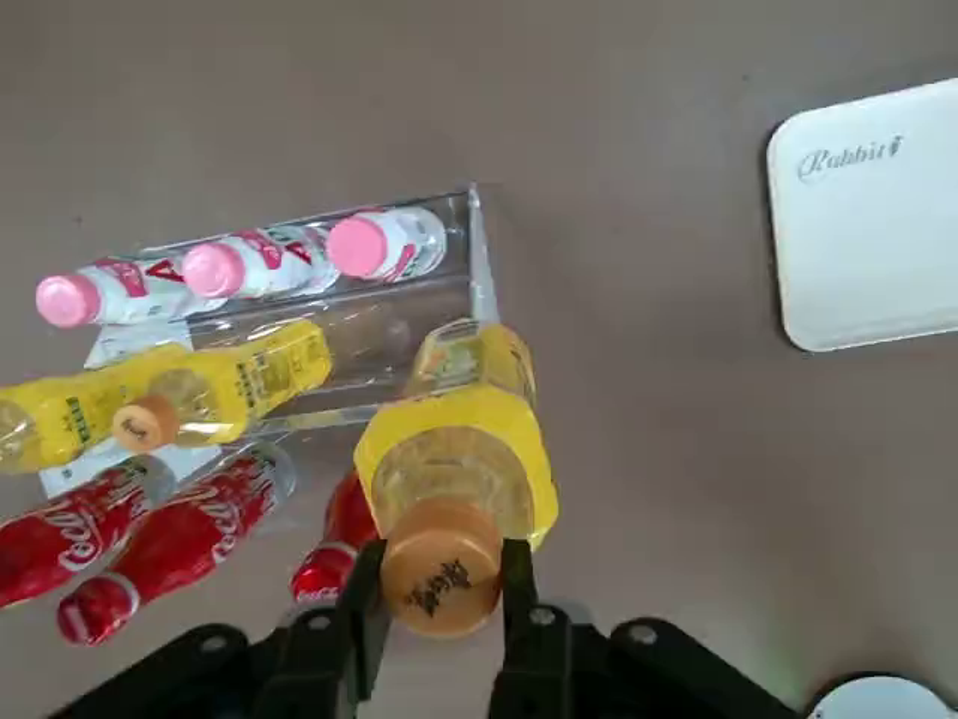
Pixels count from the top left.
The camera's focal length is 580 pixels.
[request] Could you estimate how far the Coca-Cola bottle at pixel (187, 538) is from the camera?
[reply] The z-distance from the camera to the Coca-Cola bottle at pixel (187, 538) is 32.4 centimetres.
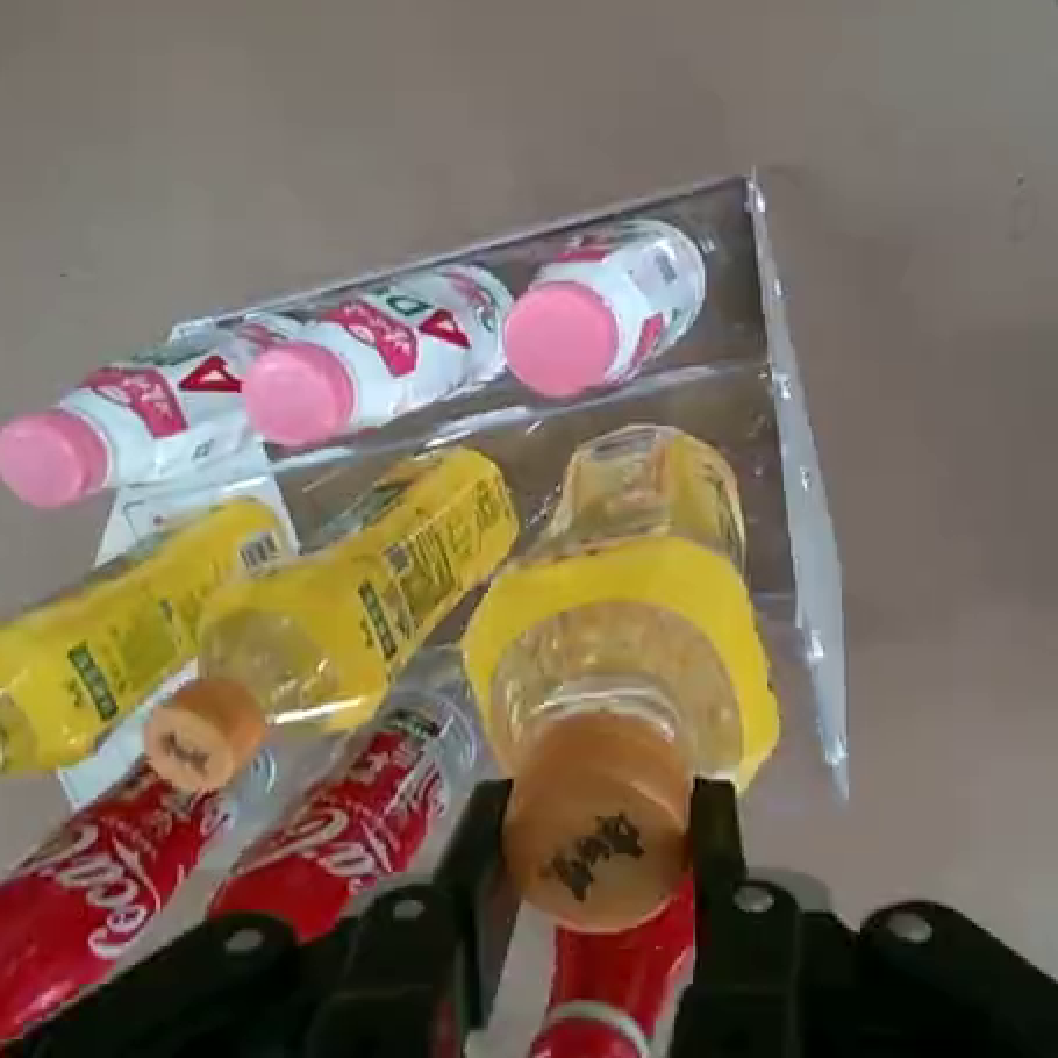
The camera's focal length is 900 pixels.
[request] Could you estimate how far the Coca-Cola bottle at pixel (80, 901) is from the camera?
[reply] The z-distance from the camera to the Coca-Cola bottle at pixel (80, 901) is 31.3 centimetres.
